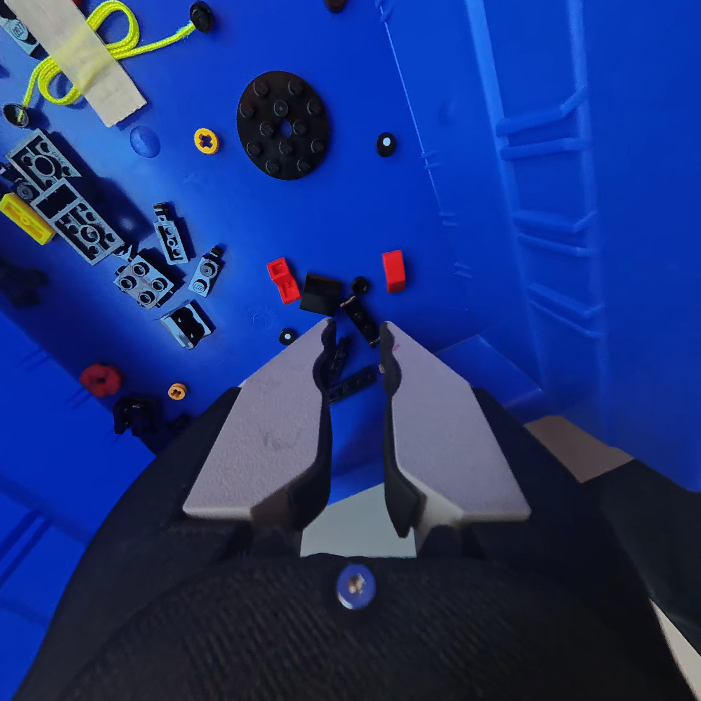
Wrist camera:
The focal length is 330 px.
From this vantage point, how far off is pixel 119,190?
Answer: 5.0 inches
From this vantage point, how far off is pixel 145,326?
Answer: 5.9 inches
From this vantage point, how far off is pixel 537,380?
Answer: 5.0 inches
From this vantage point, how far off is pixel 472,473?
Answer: 2.7 inches
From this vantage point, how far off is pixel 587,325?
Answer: 3.4 inches
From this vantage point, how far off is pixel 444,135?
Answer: 4.3 inches
